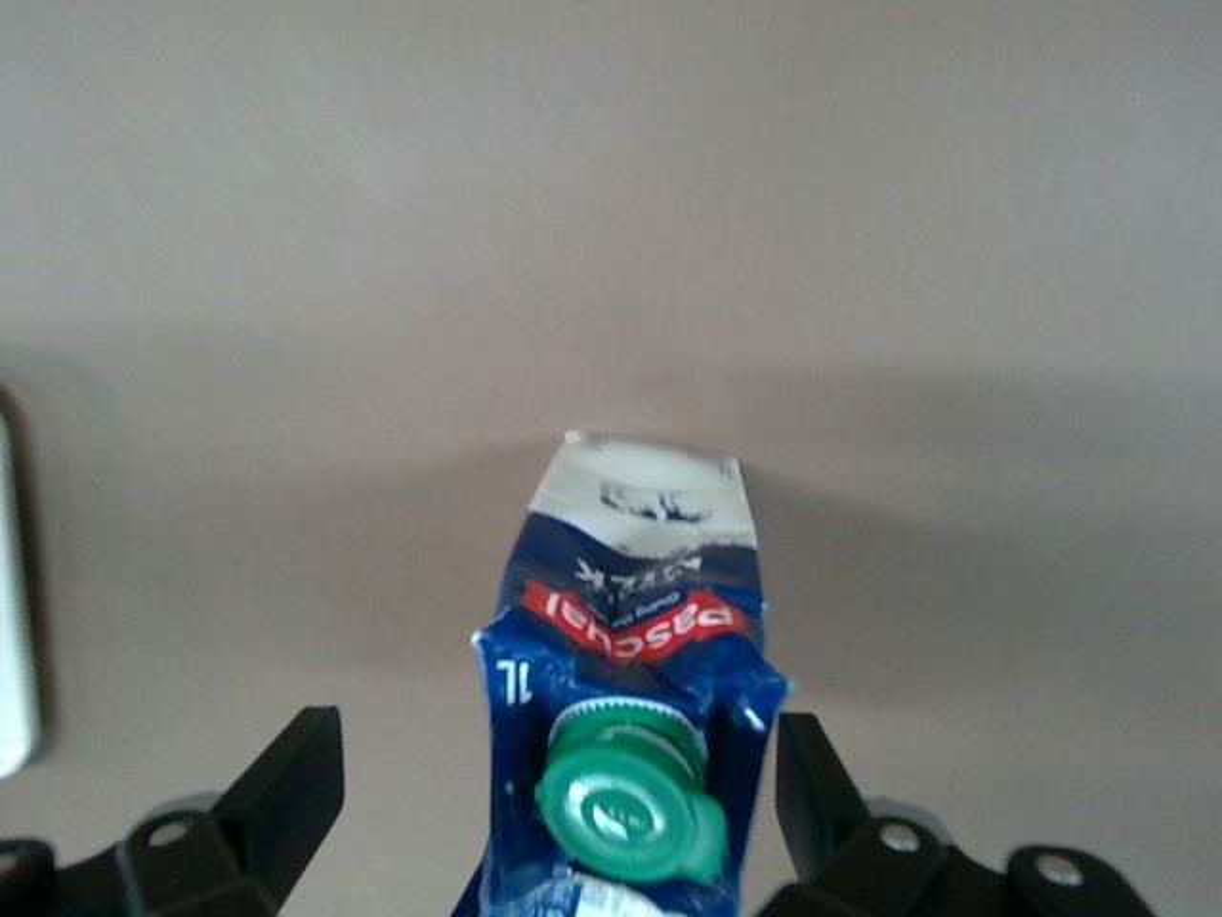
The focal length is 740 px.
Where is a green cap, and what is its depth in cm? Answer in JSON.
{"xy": [621, 797], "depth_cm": 13.6}
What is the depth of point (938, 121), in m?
0.275
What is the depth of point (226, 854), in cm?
10.4
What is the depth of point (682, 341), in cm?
30.3
